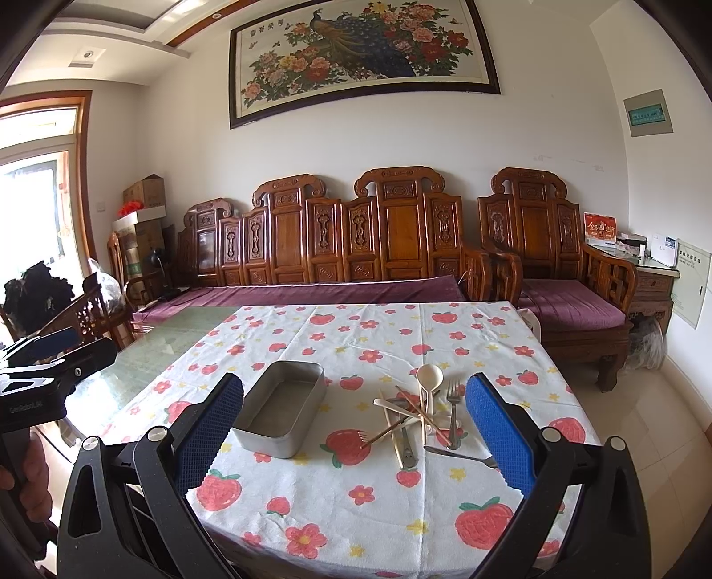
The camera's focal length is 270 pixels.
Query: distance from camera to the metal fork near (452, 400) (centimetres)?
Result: ~47.0 cm
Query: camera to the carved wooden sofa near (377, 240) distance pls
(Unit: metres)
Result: ~1.543 m
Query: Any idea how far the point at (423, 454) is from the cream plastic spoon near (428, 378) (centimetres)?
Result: ~18.5 cm
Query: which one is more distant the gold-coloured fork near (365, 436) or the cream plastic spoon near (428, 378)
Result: the cream plastic spoon
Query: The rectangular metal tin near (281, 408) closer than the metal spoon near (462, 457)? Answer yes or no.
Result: no
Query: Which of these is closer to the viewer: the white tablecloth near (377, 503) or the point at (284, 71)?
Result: the white tablecloth near (377, 503)
